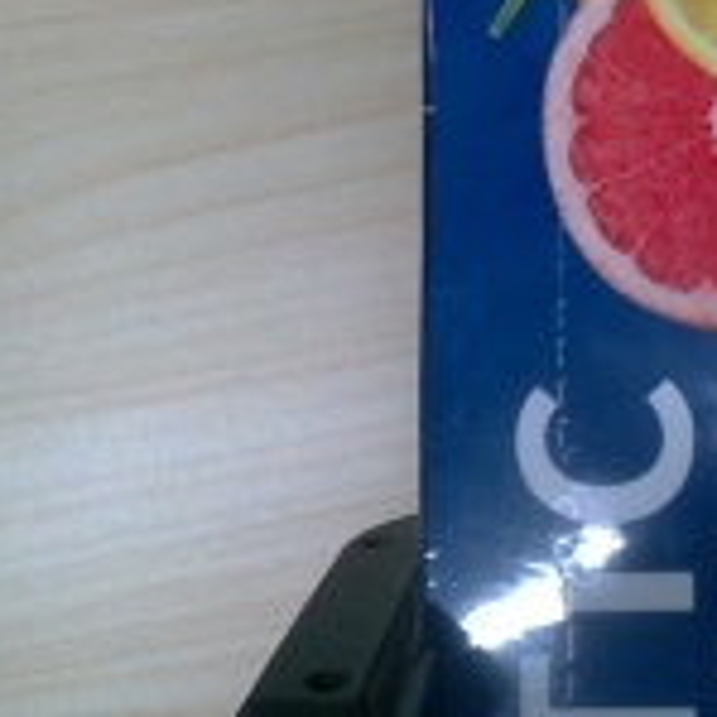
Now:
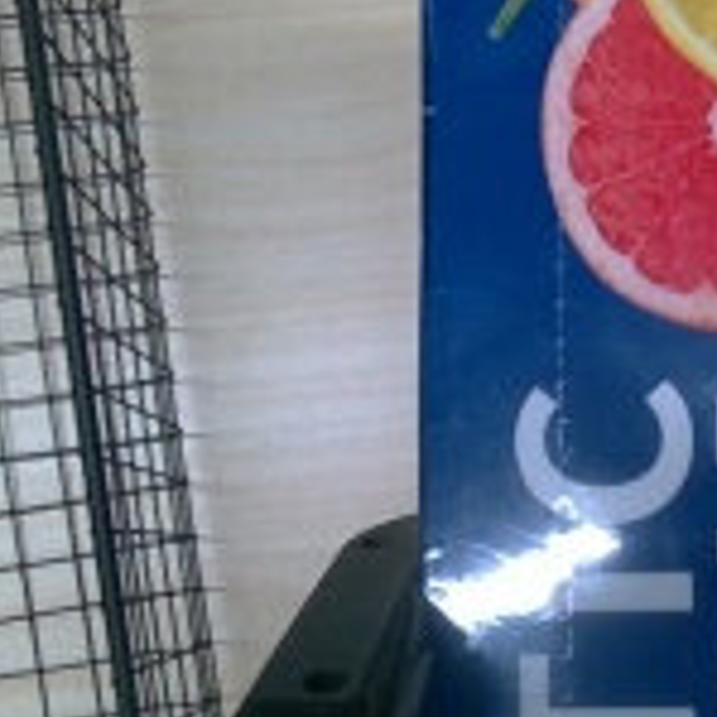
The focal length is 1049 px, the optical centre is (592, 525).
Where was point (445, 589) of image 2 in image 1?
moved
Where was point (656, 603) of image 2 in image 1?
moved
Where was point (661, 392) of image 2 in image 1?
moved
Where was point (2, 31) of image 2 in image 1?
out of view
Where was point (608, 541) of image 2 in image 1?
moved
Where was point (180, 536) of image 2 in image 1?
out of view
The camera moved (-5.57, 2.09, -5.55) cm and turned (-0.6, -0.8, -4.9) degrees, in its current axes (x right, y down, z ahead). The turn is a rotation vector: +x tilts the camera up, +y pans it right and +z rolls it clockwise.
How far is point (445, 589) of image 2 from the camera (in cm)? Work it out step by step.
Match in image 1: it moved, so can't triangulate
Estimated depth ≈ 8.5 cm
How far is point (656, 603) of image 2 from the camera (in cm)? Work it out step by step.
Match in image 1: it moved, so can't triangulate
Estimated depth ≈ 8.3 cm
